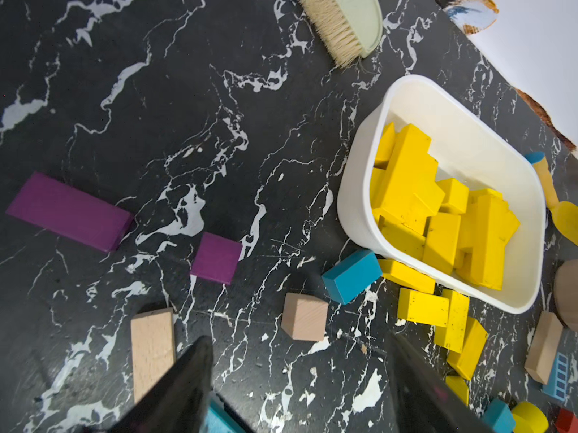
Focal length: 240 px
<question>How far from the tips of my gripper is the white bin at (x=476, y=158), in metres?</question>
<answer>0.304</answer>
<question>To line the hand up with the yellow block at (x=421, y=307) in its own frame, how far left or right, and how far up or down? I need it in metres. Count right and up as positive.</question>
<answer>(0.128, -0.115)</answer>
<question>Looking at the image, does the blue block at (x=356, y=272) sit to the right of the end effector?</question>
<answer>Yes</answer>
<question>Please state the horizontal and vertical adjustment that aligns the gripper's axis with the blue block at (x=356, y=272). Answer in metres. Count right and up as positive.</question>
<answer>(0.050, -0.059)</answer>
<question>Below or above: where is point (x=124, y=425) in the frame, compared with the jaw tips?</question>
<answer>Below</answer>
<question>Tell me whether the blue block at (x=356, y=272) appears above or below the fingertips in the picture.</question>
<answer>Above</answer>
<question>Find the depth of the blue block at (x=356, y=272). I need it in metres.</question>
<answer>0.221</answer>
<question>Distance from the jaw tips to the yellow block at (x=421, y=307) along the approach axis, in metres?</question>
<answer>0.126</answer>
